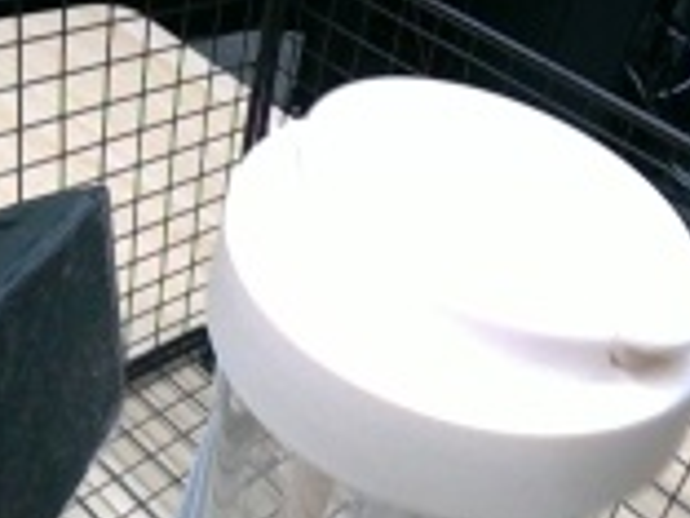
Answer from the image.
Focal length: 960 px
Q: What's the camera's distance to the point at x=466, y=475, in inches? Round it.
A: The camera is 5 inches from the point at x=466, y=475.
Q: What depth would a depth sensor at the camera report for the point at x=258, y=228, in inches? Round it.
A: Around 6 inches.
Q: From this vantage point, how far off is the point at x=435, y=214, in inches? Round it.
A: Close to 6 inches.
